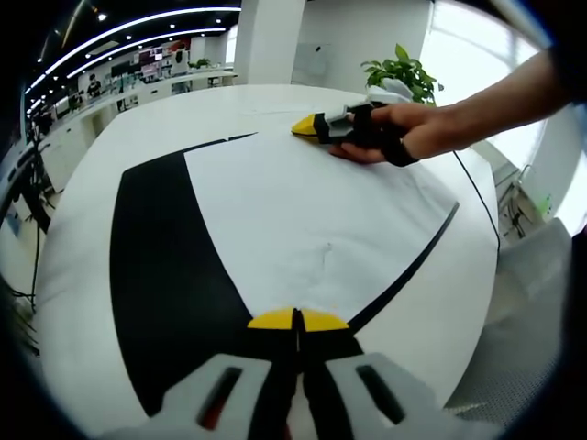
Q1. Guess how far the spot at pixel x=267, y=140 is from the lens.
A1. 28.9 cm

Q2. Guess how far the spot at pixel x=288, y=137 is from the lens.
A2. 30.3 cm

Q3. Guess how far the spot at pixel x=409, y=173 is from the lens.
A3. 28.0 cm

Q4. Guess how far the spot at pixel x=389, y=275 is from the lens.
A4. 14.5 cm

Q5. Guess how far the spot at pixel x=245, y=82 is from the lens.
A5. 219.1 cm

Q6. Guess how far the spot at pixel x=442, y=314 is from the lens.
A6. 12.6 cm

